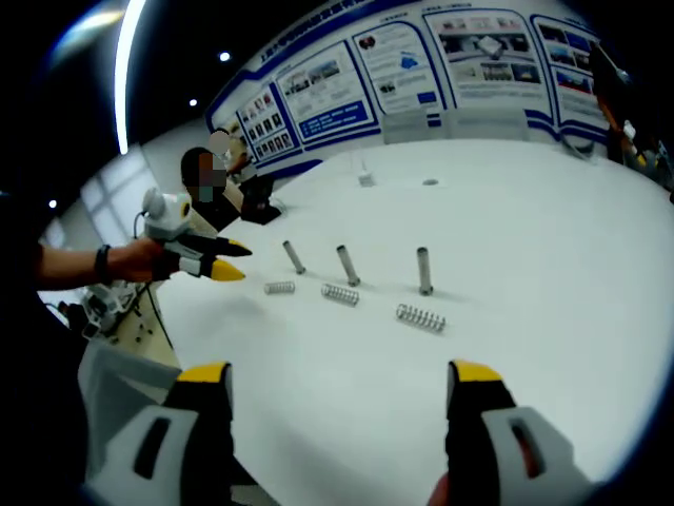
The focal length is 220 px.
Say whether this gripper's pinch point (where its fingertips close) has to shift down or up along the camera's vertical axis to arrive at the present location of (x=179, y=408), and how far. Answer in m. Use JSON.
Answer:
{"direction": "up", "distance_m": 0.016}

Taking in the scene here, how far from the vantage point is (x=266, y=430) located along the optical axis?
0.519ft

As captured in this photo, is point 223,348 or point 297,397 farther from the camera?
point 223,348

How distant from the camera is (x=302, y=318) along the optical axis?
26.8cm

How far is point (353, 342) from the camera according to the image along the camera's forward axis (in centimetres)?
21.8

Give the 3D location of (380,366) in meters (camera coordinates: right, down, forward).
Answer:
(0.037, 0.097, 0.186)

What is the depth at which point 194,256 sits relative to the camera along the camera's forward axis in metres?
0.26

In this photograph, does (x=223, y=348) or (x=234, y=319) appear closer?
(x=223, y=348)

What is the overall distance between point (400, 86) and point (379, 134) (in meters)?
0.60

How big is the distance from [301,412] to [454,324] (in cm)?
16.9

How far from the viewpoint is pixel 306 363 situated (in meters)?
0.21

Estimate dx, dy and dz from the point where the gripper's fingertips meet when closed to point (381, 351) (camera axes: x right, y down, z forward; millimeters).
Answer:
(35, 25, 73)

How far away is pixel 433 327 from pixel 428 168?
0.51m

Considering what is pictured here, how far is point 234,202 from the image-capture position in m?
0.97

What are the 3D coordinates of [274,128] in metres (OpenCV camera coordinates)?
(-0.971, -1.945, 2.712)

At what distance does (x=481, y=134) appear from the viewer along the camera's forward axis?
2.352 feet

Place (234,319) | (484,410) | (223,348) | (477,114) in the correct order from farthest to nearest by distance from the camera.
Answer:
(477,114), (234,319), (223,348), (484,410)

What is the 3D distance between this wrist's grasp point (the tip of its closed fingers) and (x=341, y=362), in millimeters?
86

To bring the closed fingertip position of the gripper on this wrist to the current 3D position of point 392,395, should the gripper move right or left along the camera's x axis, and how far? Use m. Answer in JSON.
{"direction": "right", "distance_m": 0.040}

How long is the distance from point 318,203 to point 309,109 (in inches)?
94.46

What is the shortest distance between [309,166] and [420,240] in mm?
2965

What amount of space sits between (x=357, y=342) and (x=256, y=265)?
0.29 m

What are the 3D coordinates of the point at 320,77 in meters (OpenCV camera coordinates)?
(-0.227, -2.067, 1.851)

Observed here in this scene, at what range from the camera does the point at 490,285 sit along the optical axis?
0.21m

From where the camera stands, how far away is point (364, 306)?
9.94 inches

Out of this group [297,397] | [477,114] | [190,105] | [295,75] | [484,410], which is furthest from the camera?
[190,105]

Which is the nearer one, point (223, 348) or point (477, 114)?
point (223, 348)
